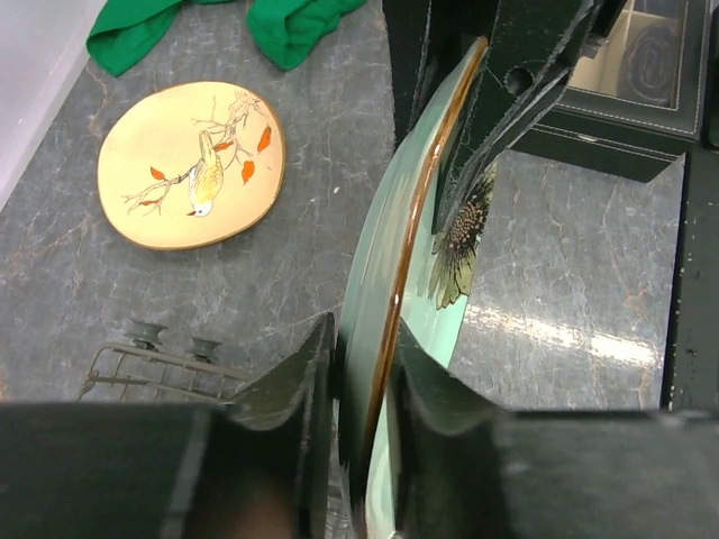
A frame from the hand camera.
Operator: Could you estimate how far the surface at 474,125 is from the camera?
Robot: 14.9 centimeters
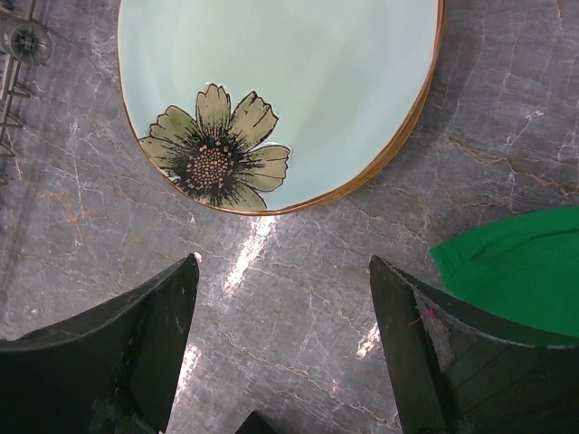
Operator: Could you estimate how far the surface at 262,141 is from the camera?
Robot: 21.2 centimeters
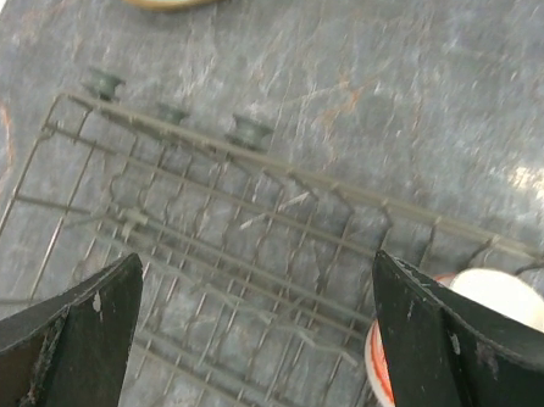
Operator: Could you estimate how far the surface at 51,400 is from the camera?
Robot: 8.6 centimeters
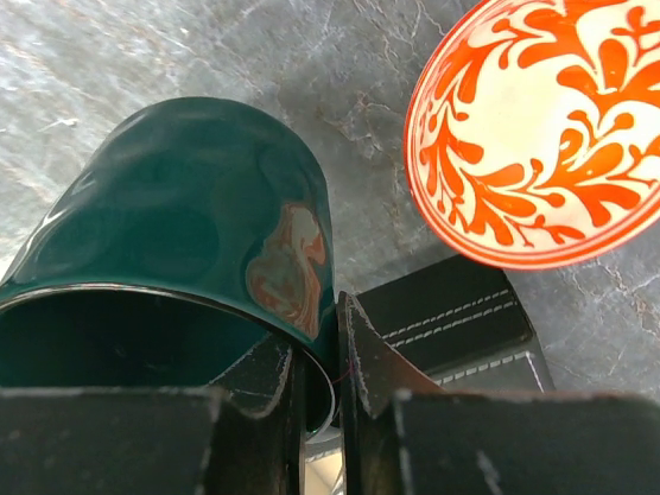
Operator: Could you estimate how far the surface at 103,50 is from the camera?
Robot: 20.5 centimeters
